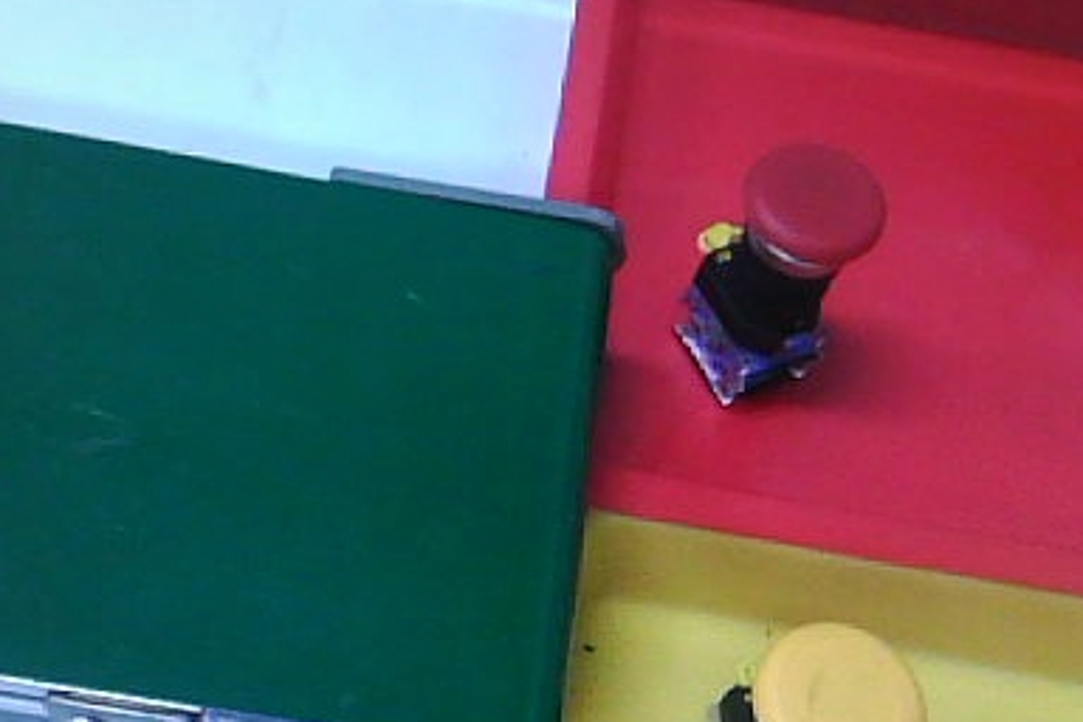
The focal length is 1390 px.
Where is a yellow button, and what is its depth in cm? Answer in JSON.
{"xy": [836, 698], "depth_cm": 30.8}
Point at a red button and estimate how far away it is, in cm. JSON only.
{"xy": [816, 204], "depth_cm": 36.6}
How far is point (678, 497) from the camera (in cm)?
37.6
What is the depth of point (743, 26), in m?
0.505
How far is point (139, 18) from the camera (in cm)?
48.3
